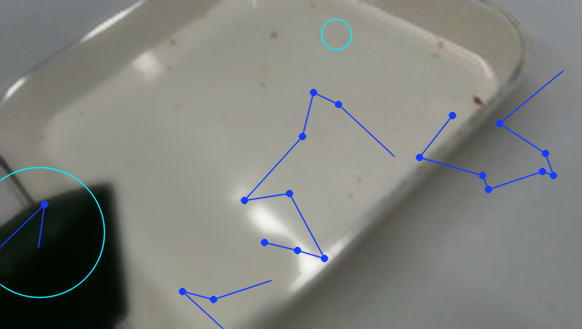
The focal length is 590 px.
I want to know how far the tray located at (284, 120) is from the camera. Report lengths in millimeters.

around 206 millimetres

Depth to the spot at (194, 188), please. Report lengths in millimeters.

around 198 millimetres

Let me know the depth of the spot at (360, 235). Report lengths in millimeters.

around 153 millimetres

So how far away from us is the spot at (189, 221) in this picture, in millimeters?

around 190 millimetres

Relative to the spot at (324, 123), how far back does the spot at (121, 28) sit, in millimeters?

around 46 millimetres

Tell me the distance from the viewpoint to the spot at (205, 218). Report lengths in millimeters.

around 189 millimetres

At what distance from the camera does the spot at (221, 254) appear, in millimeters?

around 179 millimetres

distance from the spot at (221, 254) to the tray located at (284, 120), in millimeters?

around 53 millimetres

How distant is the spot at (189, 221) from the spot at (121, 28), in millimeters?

around 99 millimetres

